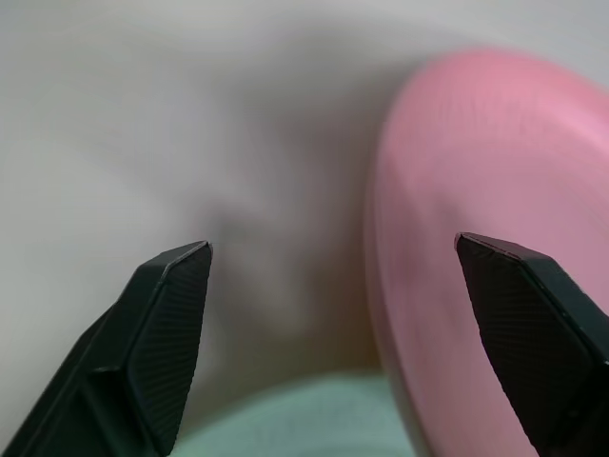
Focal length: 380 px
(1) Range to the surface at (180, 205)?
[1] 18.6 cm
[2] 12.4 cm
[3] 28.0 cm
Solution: 2
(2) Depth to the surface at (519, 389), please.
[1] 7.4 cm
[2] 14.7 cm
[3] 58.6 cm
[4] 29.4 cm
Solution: 1
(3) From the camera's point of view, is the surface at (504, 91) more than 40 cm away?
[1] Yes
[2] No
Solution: 2
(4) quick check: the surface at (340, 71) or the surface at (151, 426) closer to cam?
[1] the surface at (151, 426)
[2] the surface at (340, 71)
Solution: 1
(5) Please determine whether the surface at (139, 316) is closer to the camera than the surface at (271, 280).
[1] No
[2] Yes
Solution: 2
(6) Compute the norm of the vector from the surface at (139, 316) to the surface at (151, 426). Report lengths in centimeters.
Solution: 1.9 cm
